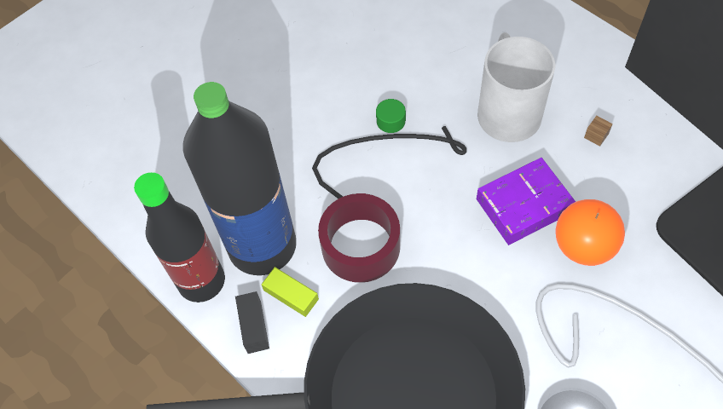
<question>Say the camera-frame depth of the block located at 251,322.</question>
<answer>Around 93.1 centimetres</answer>
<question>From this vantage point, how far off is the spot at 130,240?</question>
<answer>Around 102.6 centimetres</answer>
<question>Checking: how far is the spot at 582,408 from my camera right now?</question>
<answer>Around 88.8 centimetres</answer>
